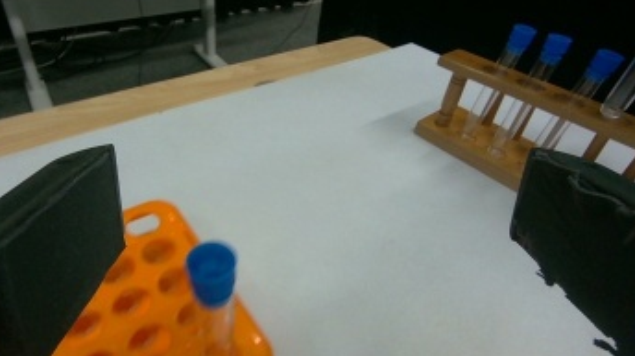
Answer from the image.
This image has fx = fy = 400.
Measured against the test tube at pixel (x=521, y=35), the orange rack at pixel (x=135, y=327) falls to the left in the image.
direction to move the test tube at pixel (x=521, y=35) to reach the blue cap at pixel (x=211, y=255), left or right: left
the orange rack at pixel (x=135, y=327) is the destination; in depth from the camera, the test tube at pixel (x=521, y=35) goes closer
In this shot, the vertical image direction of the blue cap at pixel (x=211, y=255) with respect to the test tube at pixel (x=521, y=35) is down.
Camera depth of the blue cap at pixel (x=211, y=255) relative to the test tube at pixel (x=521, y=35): closer.
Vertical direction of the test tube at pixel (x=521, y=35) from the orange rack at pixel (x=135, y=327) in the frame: up
